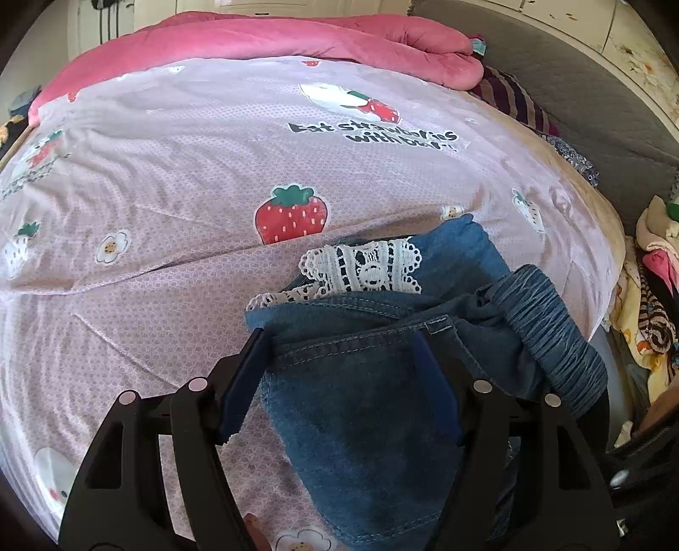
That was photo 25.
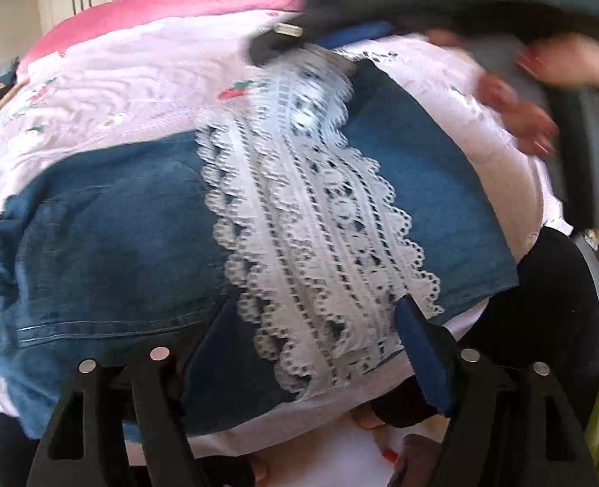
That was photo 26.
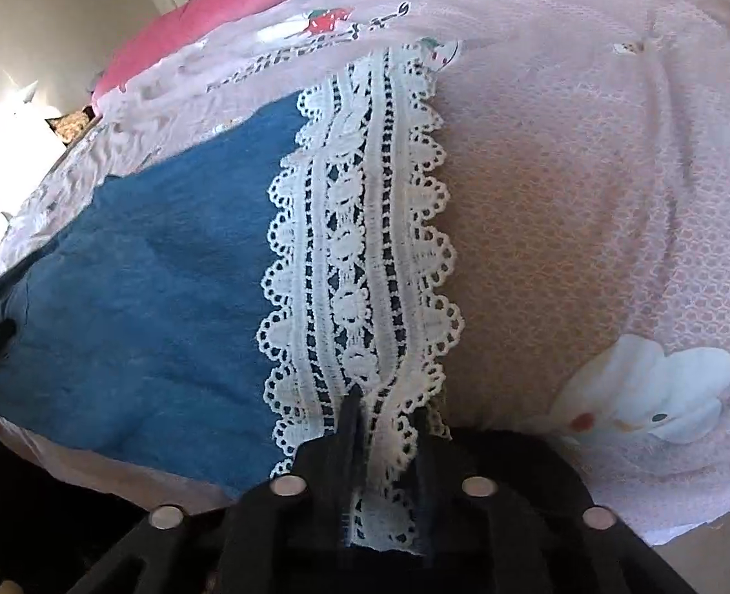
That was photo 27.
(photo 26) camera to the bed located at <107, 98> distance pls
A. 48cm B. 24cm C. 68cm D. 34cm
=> B
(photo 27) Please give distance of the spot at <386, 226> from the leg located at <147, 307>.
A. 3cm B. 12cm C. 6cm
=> B
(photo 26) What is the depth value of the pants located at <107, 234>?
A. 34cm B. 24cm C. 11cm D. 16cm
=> C
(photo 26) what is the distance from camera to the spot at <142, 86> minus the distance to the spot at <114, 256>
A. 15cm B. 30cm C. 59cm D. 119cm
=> A
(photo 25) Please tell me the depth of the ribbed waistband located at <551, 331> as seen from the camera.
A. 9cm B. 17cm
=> A
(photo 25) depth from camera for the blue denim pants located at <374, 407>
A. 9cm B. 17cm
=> A
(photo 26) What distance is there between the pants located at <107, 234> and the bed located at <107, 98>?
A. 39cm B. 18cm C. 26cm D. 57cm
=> C
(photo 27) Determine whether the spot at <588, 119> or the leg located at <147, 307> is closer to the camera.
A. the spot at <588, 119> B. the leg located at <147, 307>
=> A
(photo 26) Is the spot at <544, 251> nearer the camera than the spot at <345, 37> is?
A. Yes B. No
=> B
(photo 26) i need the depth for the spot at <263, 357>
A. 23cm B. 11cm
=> B
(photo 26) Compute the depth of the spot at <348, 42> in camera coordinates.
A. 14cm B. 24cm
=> A
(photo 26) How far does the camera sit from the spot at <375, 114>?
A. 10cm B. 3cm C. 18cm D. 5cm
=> C
